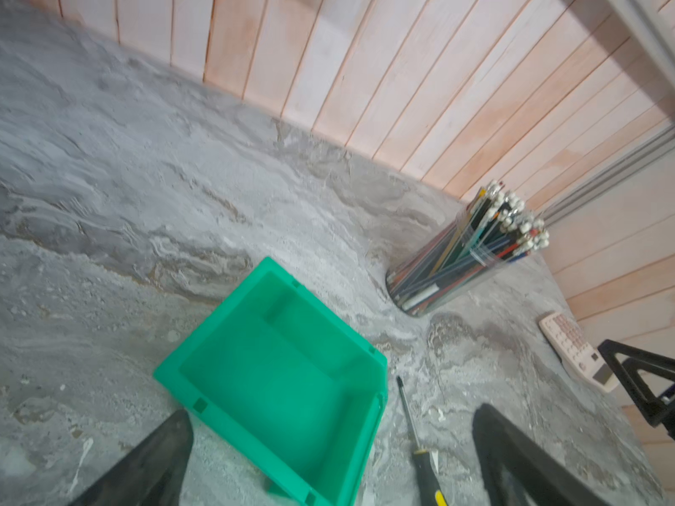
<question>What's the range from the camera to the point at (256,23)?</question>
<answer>41.4 centimeters</answer>
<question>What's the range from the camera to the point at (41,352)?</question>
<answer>21.1 centimeters</answer>
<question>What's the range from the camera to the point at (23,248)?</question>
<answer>24.0 centimeters</answer>
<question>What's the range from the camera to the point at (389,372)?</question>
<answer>34.6 centimeters</answer>
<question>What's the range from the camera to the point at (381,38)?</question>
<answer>44.4 centimeters</answer>
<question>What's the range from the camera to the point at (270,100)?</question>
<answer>49.3 centimeters</answer>
